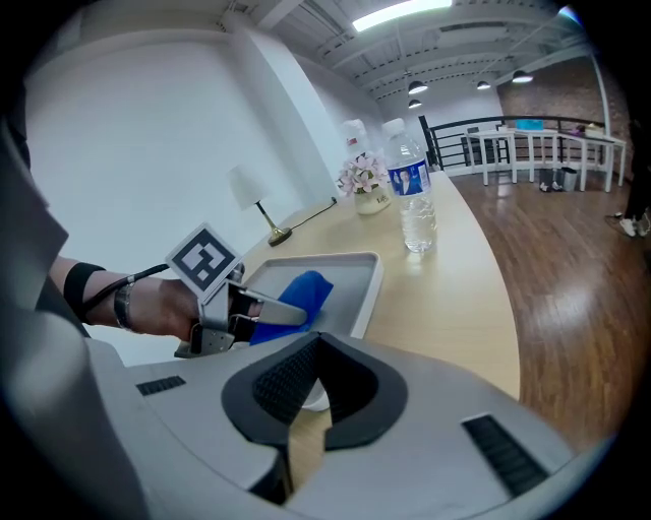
Distance from camera to the point at [198, 319]: does it exceed 400 mm? Answer yes or no.

no

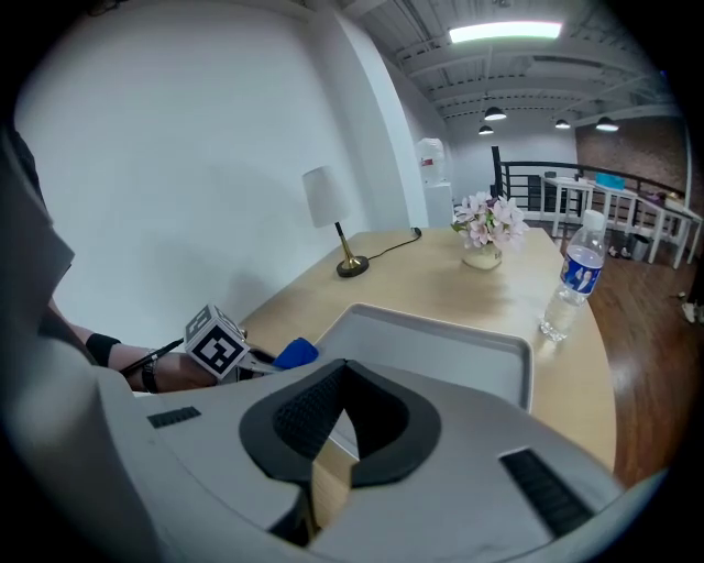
Distance from camera to the point at [253, 329]: does it exceed 300 mm? Answer yes or no.

yes

